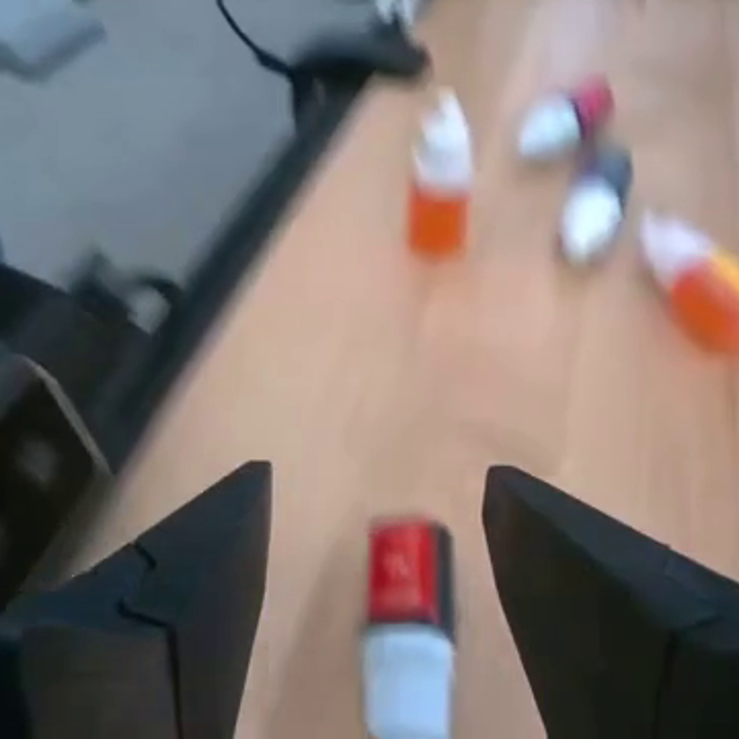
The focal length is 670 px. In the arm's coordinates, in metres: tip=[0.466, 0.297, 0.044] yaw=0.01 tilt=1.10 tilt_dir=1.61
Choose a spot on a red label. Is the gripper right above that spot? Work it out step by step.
Red label: at (401, 598)
Spot straight below the gripper: (391, 574)
Error right in the picture ≈ 0.001 m
Error up in the picture ≈ -0.004 m
Picture right, in the arm's axes = (cos(yaw), sin(yaw)) = (cos(0.01), sin(0.01)) = (1.000, 0.010)
Picture up, in the arm's axes = (-sin(yaw), cos(yaw)) = (-0.010, 1.000)
Move = error right · picture right + error up · picture up = 0.001 · (1.000, 0.010) + (-0.004) · (-0.010, 1.000) = (0.001, -0.004) m
Goal = tip + move = (0.466, 0.297) + (0.001, -0.004) = (0.467, 0.293) m
Length of the move = √(0.001² + (-0.004)²) = 0.004 m
Lined up (within 0.02 m)? 0.004 < 0.02, so yes
